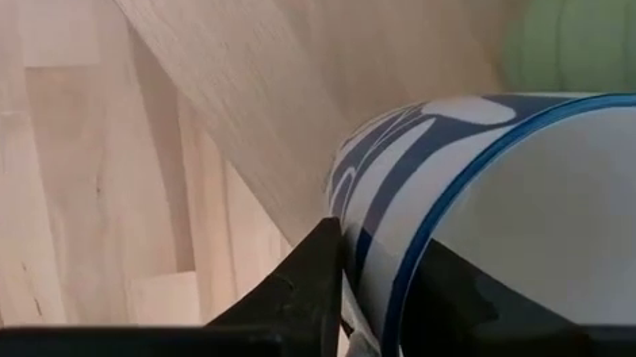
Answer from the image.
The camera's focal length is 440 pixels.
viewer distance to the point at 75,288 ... 32 cm
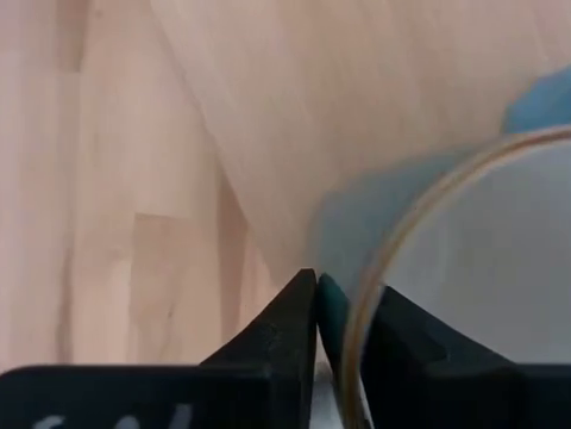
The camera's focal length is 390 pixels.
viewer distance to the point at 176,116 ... 32 cm
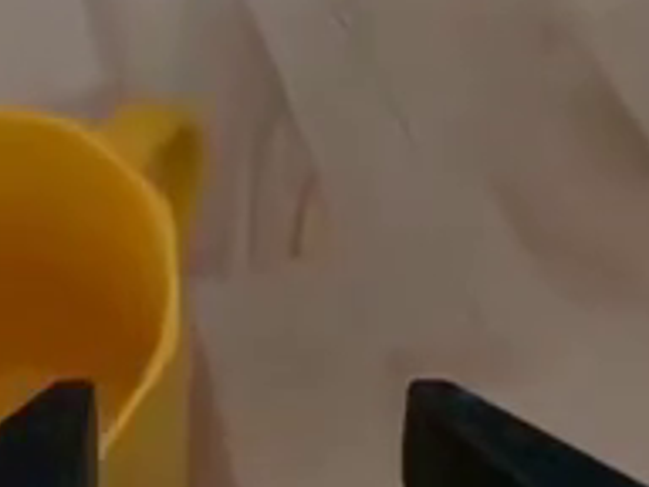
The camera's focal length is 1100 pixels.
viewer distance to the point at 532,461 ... 9 cm
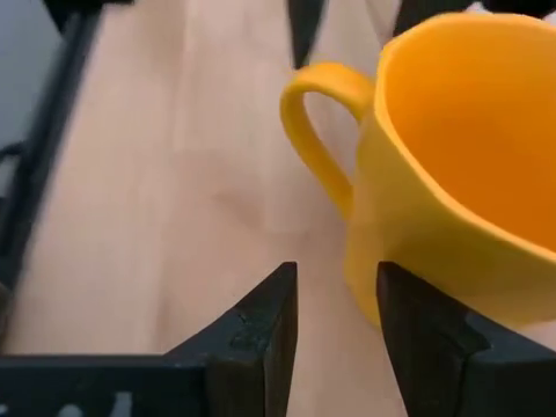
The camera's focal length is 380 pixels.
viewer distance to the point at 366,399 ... 14 cm
